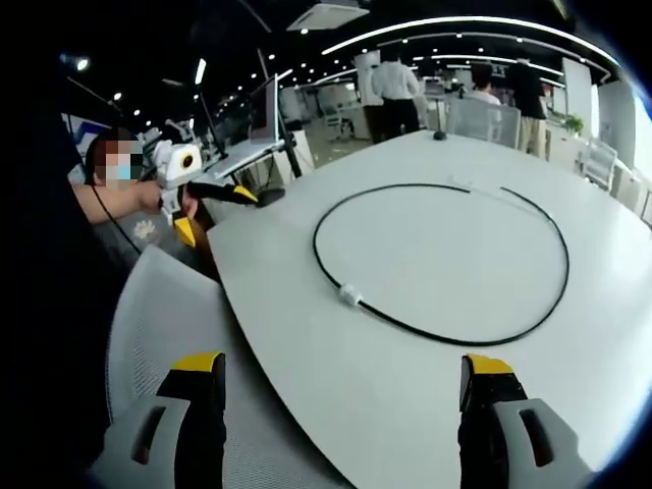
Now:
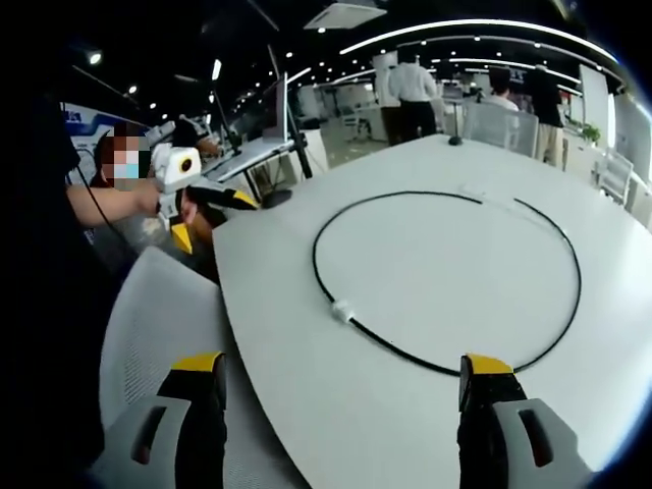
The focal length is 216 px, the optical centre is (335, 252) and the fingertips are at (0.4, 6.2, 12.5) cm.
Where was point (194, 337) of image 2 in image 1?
[197, 334]
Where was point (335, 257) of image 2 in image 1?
[335, 247]
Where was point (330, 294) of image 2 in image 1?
[335, 281]
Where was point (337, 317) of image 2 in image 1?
[345, 301]
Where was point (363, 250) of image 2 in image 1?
[362, 238]
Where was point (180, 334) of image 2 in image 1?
[186, 332]
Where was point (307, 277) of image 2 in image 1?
[310, 266]
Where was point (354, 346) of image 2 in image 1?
[362, 327]
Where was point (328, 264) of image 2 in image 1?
[330, 253]
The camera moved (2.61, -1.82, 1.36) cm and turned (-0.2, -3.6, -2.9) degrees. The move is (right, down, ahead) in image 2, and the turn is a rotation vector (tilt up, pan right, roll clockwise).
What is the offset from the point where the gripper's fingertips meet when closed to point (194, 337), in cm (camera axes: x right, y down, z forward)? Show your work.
In image 1: (197, 334)
Lens distortion: too large to triangulate
Estimated depth ≈ 26.1 cm
Right of the camera ≈ -21.6 cm
Down from the camera ≈ 13.1 cm
From the fingertips = (right, down, depth) - fingertips = (-21.6, 13.1, 26.1) - (0.4, 6.2, 12.5) = (-22.0, 6.9, 13.6) cm
Between the fingers? no
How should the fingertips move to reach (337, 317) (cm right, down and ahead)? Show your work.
In image 1: (345, 301)
Lens distortion: small
Without the rotation = (345, 301) rotated by (0.2, 3.6, 2.9) degrees = (356, 301)
Shift in x = 356 - 337 = 19 px
Pixels from centre = 356 - 335 = 21 px
Depth = (focal length · move right - pixels from centre · move ahead) / shift = (216 · 2.61 - 21 · 1.36) / 19 = (563.76 - 28.56) / 19 = 535.2 / 19 = 28.2 cm
Right of the camera ≈ 0.3 cm
Down from the camera ≈ 8.7 cm
From the fingertips = (right, down, depth) - fingertips = (0.3, 8.7, 28.2) - (0.4, 6.2, 12.5) = (-0.1, 2.5, 15.7) cm
Between the fingers? no
